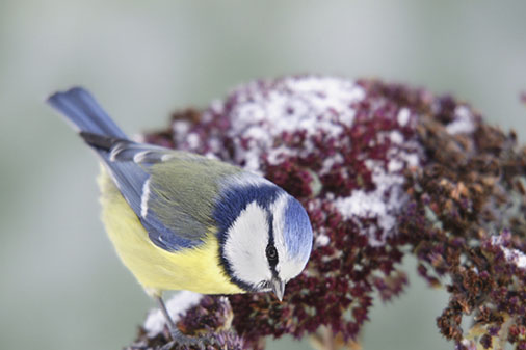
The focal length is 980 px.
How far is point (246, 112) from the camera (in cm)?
33.9
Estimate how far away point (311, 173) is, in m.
0.318
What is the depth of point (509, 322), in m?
0.287
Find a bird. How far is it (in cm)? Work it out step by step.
Position in the image: (188, 215)
Opposite edges: (47, 101), (288, 279)
Size in the image = sqrt((288 - 47)^2 + (279 - 101)^2) = 300 px
Actual size: about 9.6 cm
Distance from the camera = focal length * actual size / size in the image = 980 * 9.6 / 300 = 31.4 cm
